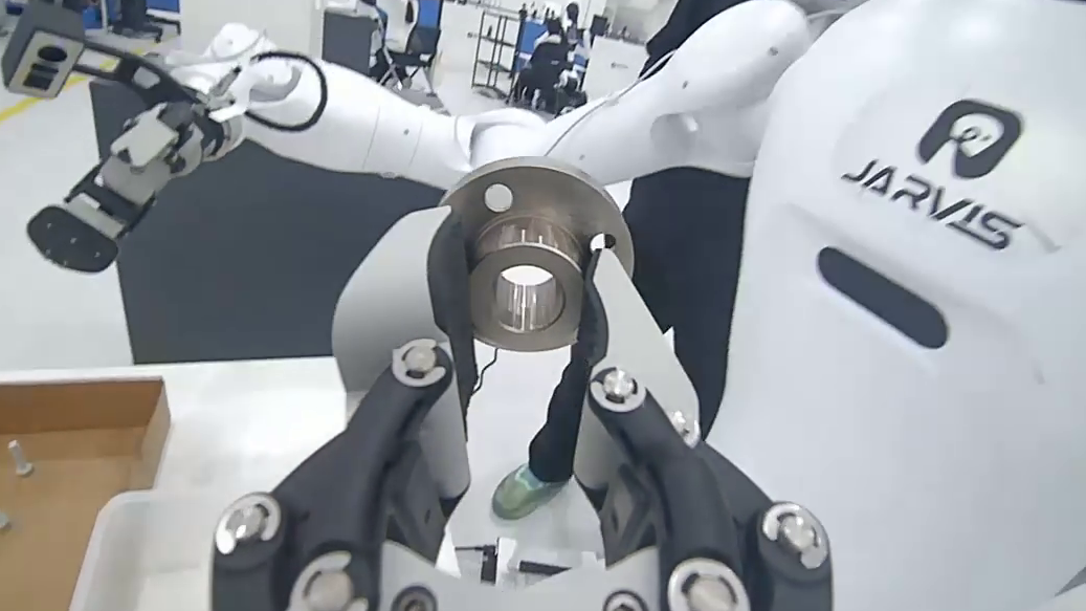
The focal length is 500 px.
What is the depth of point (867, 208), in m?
0.221
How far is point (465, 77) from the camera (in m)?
5.291
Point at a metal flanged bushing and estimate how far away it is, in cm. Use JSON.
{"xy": [532, 216], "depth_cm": 13.3}
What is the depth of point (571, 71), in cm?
538.7
